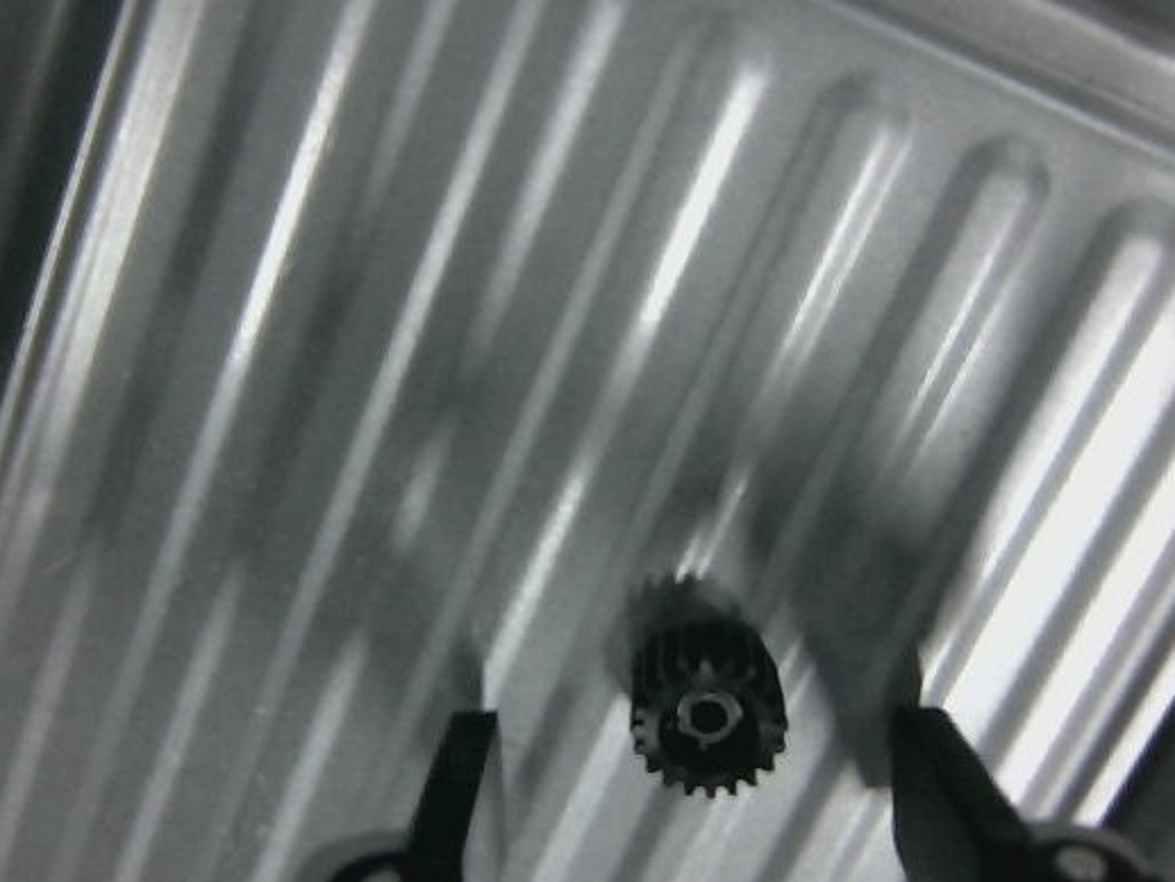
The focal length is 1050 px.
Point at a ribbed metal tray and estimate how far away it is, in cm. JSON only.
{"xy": [821, 226], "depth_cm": 13.7}
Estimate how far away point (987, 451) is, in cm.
14.2
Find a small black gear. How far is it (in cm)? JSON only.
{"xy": [710, 719], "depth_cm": 14.2}
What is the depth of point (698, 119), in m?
0.134
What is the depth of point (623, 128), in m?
0.135
